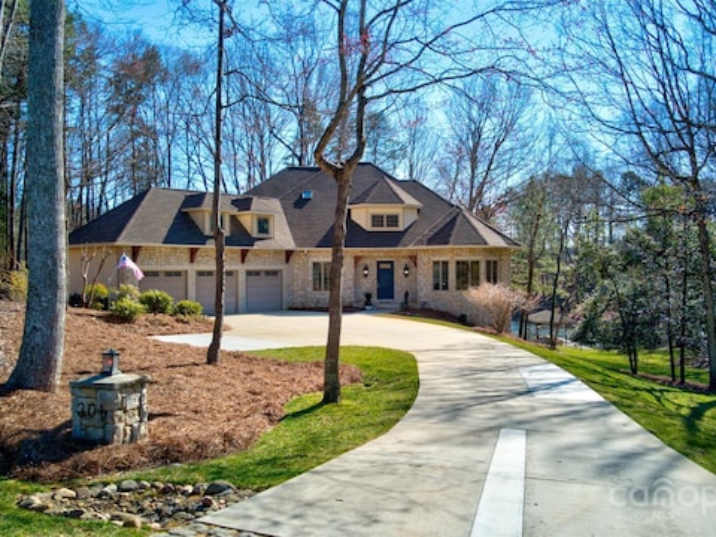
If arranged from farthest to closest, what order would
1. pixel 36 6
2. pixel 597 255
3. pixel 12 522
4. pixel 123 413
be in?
pixel 597 255 → pixel 36 6 → pixel 123 413 → pixel 12 522

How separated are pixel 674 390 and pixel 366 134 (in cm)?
897

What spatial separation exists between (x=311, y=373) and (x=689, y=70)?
33.6 feet

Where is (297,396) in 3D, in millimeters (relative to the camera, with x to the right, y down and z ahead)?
(-936, 1997, 9492)

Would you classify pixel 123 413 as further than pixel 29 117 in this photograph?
No

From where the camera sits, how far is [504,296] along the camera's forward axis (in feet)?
68.2

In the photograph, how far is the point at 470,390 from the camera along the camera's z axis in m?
9.39

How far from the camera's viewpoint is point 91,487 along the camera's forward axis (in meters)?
5.38

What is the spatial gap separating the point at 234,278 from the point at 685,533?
70.5 feet

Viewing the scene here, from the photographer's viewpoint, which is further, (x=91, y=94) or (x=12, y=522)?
(x=91, y=94)

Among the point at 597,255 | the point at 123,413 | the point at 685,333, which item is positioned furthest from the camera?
the point at 597,255

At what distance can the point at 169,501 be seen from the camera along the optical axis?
5072 millimetres

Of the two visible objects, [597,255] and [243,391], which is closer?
[243,391]

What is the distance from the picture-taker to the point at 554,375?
35.5ft

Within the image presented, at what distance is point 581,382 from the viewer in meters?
10.2

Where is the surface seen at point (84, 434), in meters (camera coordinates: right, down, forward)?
(-2.74, 1.67, 6.22)

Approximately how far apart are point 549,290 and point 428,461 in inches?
1064

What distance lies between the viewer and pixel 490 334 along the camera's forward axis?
1902cm

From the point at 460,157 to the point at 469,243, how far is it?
1184 centimetres

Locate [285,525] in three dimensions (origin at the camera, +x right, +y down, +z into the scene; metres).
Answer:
(-0.51, 1.82, 4.30)

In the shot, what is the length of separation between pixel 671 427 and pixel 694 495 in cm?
295

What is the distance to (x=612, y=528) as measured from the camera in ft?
13.7

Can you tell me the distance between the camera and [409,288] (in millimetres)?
26097
